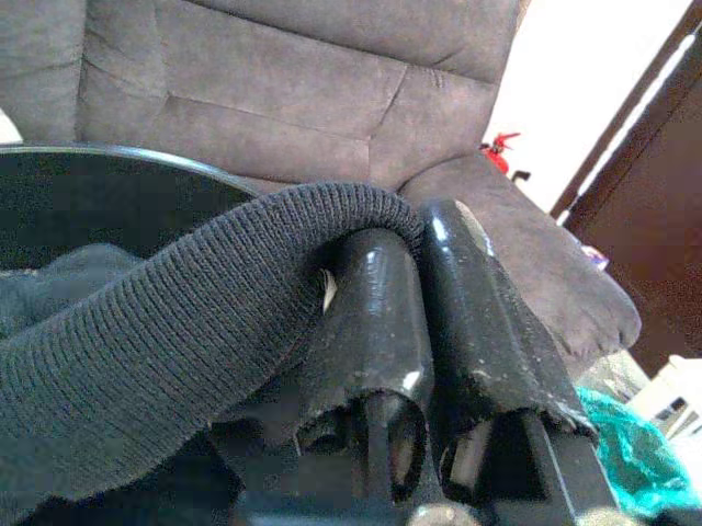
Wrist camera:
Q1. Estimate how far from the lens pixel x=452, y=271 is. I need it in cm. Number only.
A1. 7.0

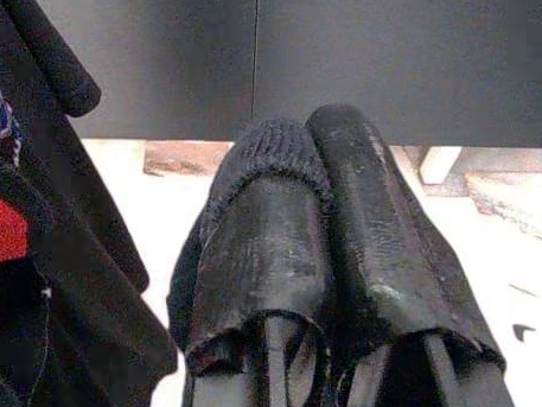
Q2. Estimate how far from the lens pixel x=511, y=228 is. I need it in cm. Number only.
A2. 92.8

